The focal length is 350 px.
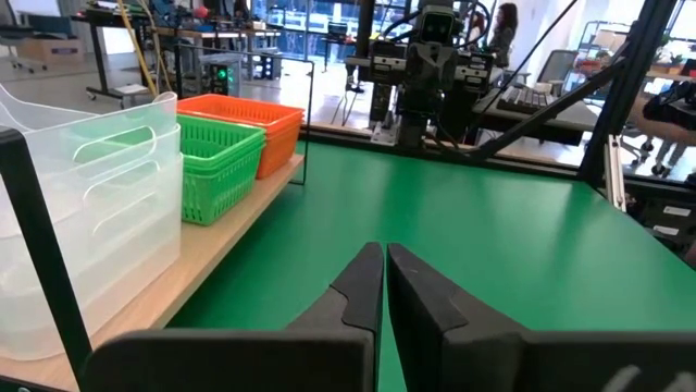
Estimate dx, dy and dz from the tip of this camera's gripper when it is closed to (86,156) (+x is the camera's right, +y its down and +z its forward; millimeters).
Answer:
(-145, -41, 68)

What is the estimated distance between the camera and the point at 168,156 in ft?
0.794

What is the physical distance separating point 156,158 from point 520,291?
0.349 metres

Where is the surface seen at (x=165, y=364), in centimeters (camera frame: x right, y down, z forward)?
(-1.9, 1.7, 3.6)

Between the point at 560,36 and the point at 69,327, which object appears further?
the point at 560,36

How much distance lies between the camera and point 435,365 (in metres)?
0.060

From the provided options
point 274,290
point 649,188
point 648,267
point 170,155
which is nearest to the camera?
point 170,155

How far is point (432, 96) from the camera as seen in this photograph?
68.5 cm

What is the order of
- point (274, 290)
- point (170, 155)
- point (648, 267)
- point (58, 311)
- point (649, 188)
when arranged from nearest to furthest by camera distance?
point (58, 311)
point (170, 155)
point (274, 290)
point (648, 267)
point (649, 188)

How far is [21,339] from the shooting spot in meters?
0.177

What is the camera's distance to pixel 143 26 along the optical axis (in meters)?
3.494

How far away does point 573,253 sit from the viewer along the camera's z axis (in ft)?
1.441

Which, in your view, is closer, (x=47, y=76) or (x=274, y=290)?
(x=274, y=290)

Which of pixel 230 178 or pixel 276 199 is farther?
pixel 276 199

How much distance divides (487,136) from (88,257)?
3.428ft

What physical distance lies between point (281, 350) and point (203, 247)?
28.7cm

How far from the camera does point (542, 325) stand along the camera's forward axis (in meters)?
0.316

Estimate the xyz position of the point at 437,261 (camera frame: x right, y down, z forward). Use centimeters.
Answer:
(9.6, 7.0, 39.1)

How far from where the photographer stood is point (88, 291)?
197 millimetres

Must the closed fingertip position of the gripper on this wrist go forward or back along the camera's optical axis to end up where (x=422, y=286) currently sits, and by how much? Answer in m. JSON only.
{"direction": "back", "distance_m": 0.036}

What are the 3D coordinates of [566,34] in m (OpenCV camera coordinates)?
(2.674, -2.043, 4.328)

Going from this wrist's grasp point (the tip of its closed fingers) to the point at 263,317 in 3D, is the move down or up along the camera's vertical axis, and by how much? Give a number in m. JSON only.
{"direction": "down", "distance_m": 0.078}

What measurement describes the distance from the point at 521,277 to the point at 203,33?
4.379 meters

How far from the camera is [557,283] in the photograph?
37.7 cm

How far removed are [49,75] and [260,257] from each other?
567.9 centimetres

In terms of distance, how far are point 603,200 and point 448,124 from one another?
516 mm

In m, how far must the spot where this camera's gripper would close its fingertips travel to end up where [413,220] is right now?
0.370
